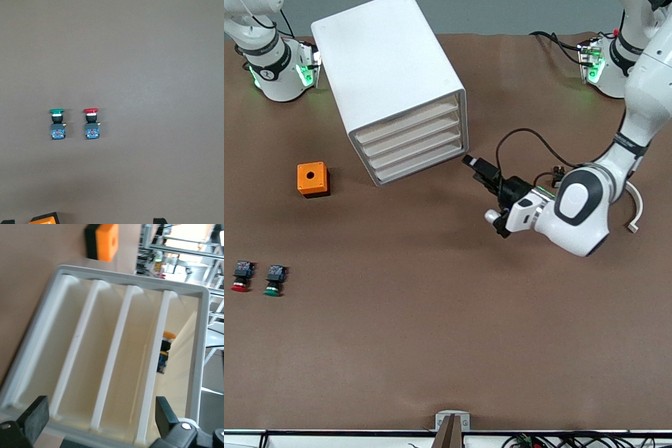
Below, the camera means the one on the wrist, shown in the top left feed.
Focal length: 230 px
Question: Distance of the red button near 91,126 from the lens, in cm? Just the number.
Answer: 60.0

